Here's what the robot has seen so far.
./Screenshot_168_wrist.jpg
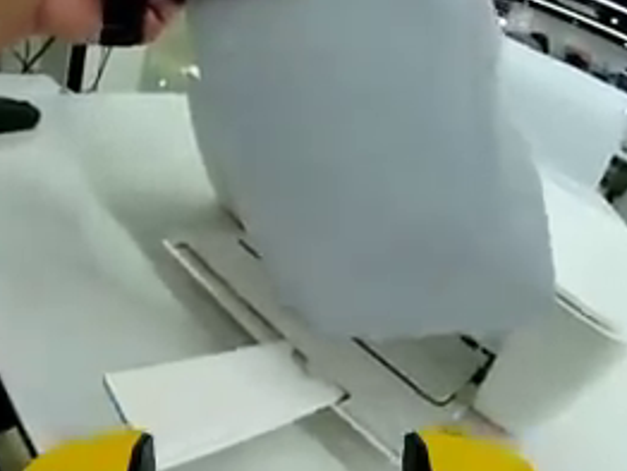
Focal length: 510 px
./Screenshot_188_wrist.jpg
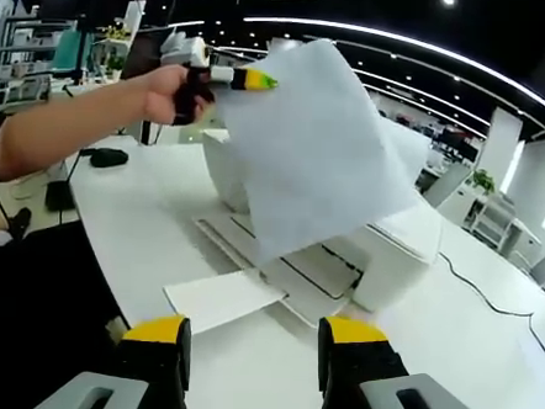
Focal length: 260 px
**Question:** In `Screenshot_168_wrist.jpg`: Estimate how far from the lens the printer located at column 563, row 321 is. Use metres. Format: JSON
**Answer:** {"estimate_m": 0.254}

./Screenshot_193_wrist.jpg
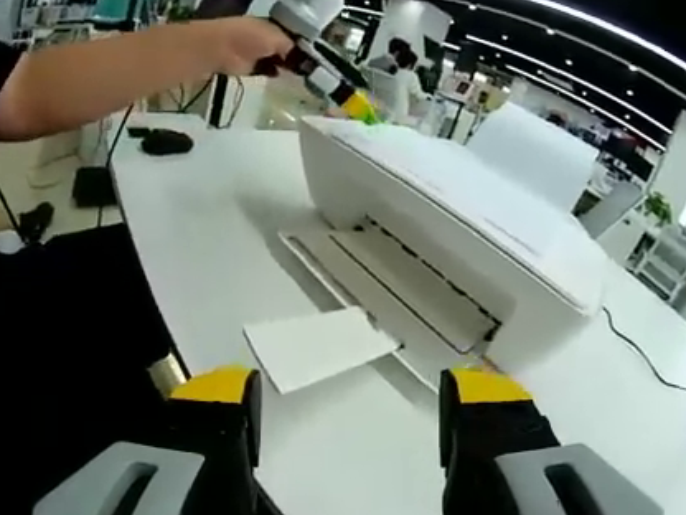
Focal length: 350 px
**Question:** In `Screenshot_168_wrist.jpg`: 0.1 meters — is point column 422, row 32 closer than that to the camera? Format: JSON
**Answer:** {"estimate": false}

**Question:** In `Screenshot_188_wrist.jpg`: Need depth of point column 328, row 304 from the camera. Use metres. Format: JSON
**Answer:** {"estimate_m": 0.331}

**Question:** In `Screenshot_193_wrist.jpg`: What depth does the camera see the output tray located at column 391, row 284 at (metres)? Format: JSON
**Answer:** {"estimate_m": 0.408}

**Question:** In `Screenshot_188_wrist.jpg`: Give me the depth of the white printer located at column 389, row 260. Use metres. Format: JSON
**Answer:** {"estimate_m": 0.267}

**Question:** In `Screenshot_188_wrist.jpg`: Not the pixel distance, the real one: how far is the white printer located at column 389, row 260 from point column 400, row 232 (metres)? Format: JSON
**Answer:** {"estimate_m": 0.036}

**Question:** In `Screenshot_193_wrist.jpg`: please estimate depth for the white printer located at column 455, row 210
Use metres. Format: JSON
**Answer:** {"estimate_m": 0.305}

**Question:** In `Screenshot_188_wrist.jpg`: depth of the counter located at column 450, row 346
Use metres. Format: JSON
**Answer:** {"estimate_m": 0.311}

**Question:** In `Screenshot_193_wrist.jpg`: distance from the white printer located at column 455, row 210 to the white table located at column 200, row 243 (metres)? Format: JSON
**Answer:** {"estimate_m": 0.289}

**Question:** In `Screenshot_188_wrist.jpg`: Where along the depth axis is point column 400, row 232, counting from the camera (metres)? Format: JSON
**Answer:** {"estimate_m": 0.274}

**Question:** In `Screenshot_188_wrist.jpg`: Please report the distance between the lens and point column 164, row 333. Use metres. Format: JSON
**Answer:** {"estimate_m": 0.084}

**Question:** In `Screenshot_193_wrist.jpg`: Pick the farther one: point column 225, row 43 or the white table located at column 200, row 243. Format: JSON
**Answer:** {"estimate": "white table located at column 200, row 243"}

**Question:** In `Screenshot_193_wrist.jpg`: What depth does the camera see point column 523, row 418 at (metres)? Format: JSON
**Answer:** {"estimate_m": 0.071}

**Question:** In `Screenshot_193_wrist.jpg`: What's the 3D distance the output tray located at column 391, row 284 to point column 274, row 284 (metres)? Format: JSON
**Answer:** {"estimate_m": 0.136}

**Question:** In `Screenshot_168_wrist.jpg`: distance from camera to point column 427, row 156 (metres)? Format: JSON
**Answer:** {"estimate_m": 0.297}

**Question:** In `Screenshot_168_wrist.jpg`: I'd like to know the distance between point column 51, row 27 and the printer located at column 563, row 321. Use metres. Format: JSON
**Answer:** {"estimate_m": 0.396}

